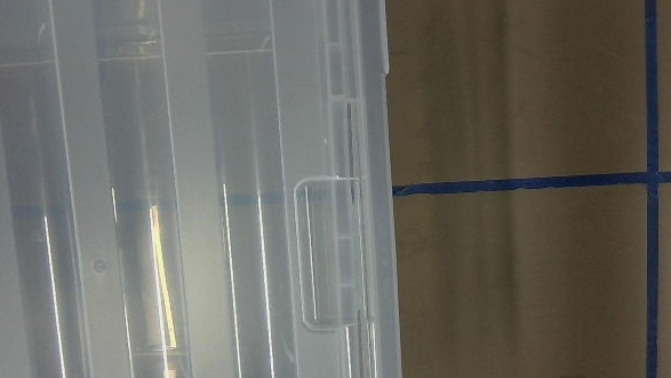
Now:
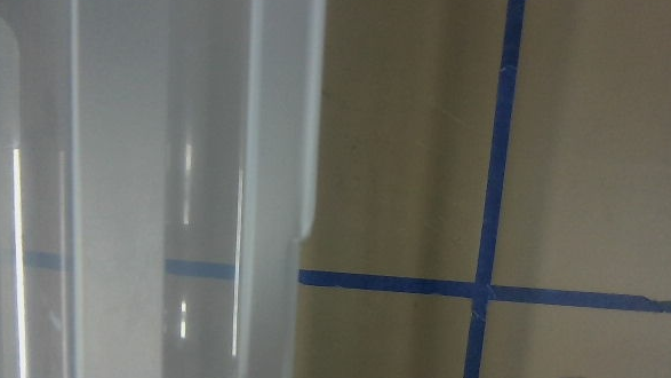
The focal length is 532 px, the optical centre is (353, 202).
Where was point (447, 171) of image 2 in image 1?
[618, 94]
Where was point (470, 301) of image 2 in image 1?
[645, 186]
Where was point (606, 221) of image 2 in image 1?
out of view
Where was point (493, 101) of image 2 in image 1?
[643, 41]
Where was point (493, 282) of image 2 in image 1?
[660, 169]
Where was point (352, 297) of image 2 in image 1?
[560, 194]
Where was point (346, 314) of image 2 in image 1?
[557, 207]
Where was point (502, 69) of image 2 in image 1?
[647, 19]
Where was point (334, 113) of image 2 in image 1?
[535, 65]
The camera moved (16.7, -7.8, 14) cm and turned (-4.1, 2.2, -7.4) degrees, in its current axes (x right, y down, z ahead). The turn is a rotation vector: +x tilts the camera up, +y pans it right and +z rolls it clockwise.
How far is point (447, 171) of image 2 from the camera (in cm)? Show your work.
Same point in image 1: (618, 94)
Lens distortion: small
Without the rotation = (618, 94) rotated by (4.1, -2.2, 7.4) degrees = (611, 90)
Parallax in x = 611 - 447 = 164 px
Pixels from centre = 611 - 353 = 258 px
Depth = (focal length * move right - pixels from centre * move ahead) / parallax = (532 * 16.7 - 258 * 14) / 164 = (8884.4 - 3612) / 164 = 5272.4 / 164 = 32.1 cm
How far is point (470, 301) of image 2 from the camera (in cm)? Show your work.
Same point in image 1: (645, 186)
Lens distortion: small
Without the rotation = (645, 186) rotated by (4.1, -2.2, 7.4) degrees = (622, 184)
Parallax in x = 622 - 470 = 152 px
Pixels from centre = 622 - 353 = 269 px
Depth = (focal length * move right - pixels from centre * move ahead) / parallax = (532 * 16.7 - 269 * 14) / 152 = (8884.4 - 3766) / 152 = 5118.4 / 152 = 33.7 cm
